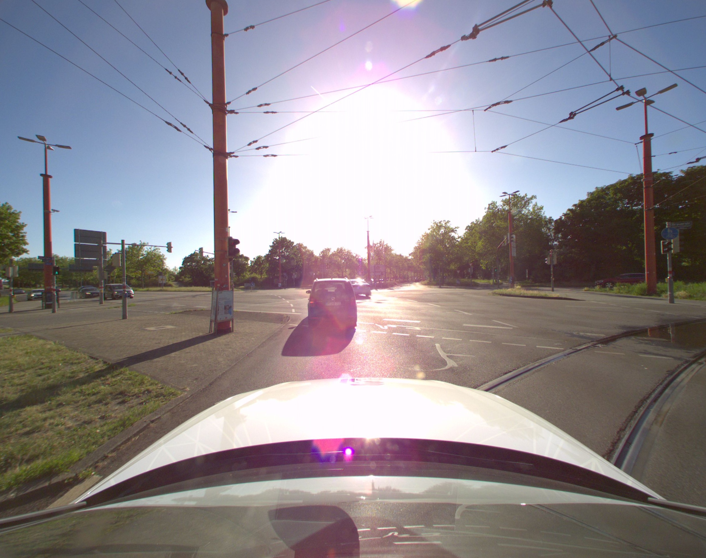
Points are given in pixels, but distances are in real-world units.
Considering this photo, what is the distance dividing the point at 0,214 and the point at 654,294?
215 ft

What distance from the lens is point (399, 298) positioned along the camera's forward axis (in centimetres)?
1956

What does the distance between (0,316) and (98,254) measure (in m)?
11.2

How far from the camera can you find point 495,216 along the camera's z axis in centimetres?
5401

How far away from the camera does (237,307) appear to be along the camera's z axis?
15.5 metres

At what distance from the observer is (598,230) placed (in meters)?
32.0

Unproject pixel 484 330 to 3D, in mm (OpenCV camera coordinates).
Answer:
(3666, 1510, 7652)

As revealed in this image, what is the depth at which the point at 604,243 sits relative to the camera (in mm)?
32750

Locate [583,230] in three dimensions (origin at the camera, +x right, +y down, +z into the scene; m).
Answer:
(28.40, -5.89, 33.23)

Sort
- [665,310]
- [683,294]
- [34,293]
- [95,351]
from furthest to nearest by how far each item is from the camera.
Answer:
[34,293]
[683,294]
[665,310]
[95,351]

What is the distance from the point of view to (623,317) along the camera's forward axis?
31.0ft

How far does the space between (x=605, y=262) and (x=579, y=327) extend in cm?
4136

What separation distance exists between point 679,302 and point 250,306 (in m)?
23.0

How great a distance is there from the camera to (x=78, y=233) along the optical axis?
22765mm

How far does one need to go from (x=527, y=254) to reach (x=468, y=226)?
807 inches

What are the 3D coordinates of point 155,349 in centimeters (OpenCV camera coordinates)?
(-440, 155, 574)

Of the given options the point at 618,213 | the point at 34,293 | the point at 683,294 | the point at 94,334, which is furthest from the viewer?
the point at 34,293

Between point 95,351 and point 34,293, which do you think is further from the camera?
point 34,293

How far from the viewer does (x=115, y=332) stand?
7761 millimetres

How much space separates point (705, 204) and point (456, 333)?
42.9m

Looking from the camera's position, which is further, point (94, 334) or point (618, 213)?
point (618, 213)

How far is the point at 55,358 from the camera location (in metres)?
5.20

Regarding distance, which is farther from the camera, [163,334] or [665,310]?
[665,310]
